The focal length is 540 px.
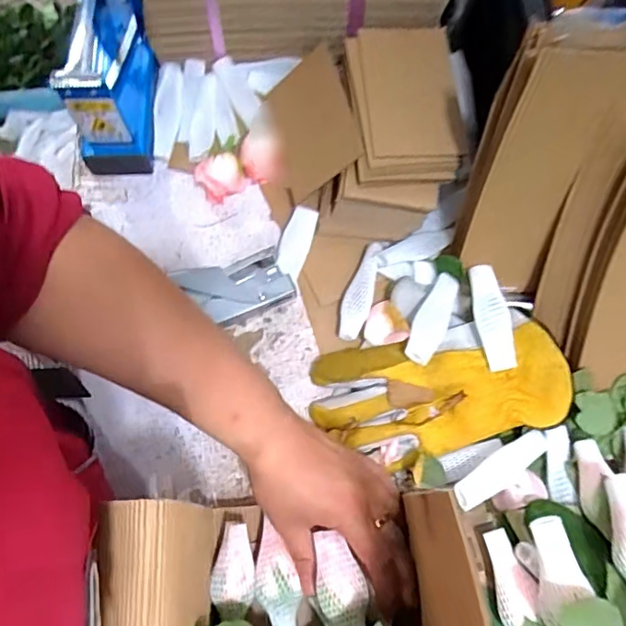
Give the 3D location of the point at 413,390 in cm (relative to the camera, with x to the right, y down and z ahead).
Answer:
(8.0, 6.2, 43.3)

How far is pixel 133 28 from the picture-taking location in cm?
54.5

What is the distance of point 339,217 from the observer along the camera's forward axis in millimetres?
502

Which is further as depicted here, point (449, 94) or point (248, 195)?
point (248, 195)

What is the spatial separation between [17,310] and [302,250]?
278 millimetres

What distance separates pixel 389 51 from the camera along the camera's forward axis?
46.9 cm

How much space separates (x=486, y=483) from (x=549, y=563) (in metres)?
0.073

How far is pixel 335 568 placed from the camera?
0.342 meters

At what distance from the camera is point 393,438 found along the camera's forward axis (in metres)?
0.440

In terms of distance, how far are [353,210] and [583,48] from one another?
0.225 metres

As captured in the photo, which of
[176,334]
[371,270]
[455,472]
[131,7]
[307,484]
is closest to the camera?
[176,334]

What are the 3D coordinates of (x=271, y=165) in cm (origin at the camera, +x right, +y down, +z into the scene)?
(-4.1, -14.4, 52.7)

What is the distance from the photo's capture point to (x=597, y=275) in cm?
42.1

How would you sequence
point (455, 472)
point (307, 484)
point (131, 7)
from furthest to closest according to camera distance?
1. point (131, 7)
2. point (455, 472)
3. point (307, 484)

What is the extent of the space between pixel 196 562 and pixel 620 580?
0.282 m

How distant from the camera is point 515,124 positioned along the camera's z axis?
1.205 feet

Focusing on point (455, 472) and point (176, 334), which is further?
point (455, 472)

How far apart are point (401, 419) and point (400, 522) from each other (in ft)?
0.295

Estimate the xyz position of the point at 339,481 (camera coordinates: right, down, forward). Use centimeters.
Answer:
(1.7, 11.0, 35.5)

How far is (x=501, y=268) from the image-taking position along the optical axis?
0.476 m

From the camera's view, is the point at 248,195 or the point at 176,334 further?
the point at 248,195

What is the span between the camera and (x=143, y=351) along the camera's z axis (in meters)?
0.307

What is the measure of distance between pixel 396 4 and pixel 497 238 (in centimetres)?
24.3
